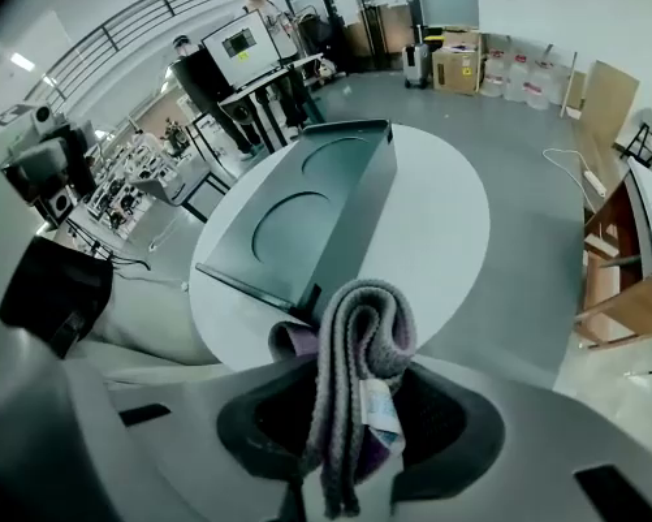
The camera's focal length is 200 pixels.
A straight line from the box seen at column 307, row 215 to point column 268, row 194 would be 8 cm long.
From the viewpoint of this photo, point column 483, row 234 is 17 cm away.
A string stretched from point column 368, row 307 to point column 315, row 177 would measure 17 cm.
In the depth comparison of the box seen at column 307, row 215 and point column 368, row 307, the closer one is point column 368, row 307.
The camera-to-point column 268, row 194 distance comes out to 22 cm.
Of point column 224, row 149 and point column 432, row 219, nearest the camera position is point column 432, row 219.
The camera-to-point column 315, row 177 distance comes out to 20 cm.
